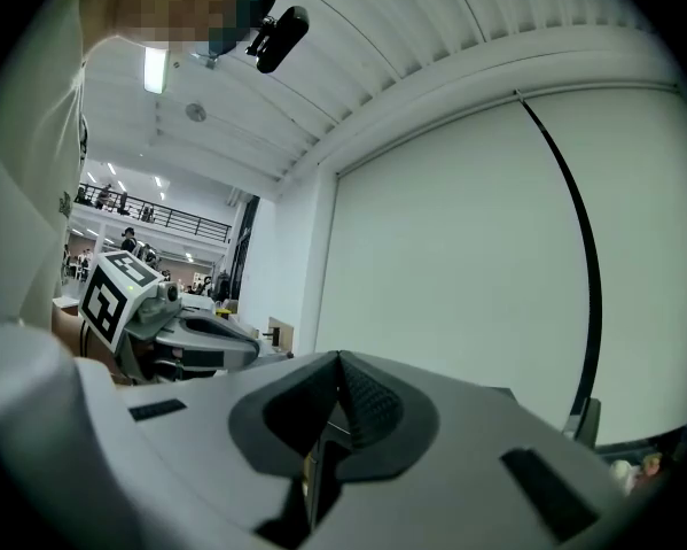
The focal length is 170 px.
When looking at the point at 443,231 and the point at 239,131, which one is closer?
the point at 443,231

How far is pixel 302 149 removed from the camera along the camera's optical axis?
1899mm

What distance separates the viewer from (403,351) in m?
0.988

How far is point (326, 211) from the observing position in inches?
66.81

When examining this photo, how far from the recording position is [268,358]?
1200 millimetres

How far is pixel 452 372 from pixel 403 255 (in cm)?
74.7

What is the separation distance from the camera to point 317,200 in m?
1.646

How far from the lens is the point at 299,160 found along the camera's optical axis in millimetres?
2010

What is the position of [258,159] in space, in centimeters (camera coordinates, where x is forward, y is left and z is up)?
(202.7, 120.6, 165.0)

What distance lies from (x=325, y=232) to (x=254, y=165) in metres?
1.735

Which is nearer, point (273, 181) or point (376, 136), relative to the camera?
point (376, 136)

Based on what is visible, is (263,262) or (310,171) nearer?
(310,171)

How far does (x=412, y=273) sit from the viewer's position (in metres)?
1.039

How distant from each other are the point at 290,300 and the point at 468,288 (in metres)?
1.457

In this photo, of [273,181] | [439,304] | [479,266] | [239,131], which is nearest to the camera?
[479,266]

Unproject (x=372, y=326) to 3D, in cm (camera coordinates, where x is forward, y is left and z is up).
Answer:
(118.2, -20.0, -36.0)

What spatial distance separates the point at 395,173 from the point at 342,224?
64.9 cm

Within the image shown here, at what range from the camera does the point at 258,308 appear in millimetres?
2310

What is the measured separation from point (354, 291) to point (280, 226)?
5.027ft

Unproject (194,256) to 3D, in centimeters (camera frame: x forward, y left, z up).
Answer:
(672.0, 713.9, 82.3)

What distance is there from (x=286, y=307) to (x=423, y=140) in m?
1.939

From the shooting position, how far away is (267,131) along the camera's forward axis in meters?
1.576

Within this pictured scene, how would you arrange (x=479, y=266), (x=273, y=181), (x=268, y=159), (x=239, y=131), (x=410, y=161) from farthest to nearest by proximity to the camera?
(x=273, y=181), (x=268, y=159), (x=239, y=131), (x=410, y=161), (x=479, y=266)
